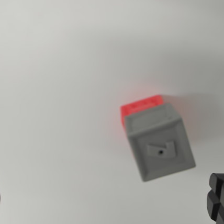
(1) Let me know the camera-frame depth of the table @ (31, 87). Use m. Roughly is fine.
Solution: 0.34 m
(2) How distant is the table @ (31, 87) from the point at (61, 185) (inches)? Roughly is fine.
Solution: 6 in
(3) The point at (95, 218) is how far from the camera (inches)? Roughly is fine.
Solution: 16 in
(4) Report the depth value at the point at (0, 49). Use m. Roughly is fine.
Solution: 0.33 m
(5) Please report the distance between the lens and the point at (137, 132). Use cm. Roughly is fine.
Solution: 25 cm
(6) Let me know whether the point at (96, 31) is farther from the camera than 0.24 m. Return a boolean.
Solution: true
